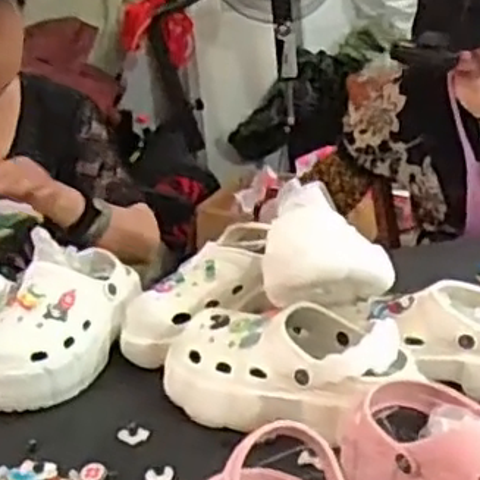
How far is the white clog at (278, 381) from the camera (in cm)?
84.1
